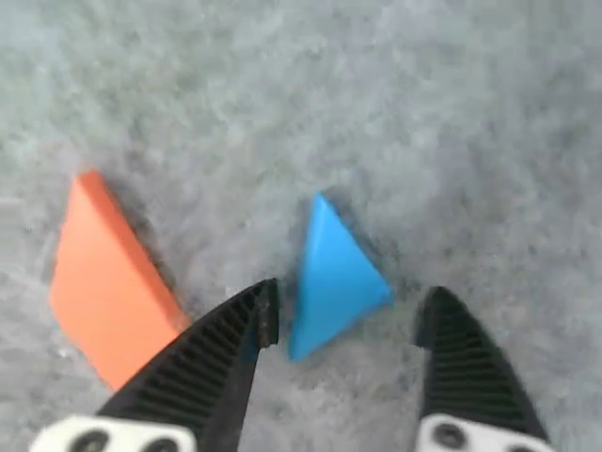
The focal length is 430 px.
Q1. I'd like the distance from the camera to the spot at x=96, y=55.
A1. The spot at x=96, y=55 sits 3.9 in from the camera.

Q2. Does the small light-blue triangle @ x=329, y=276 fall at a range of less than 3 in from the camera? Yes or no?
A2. no

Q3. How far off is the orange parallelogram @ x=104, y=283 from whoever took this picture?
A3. In camera coordinates, the orange parallelogram @ x=104, y=283 has a depth of 4.4 in.

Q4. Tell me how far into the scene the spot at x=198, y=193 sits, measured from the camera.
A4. Seen from the camera, the spot at x=198, y=193 lies at a depth of 4.4 in.

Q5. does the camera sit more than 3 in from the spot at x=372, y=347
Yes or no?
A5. yes

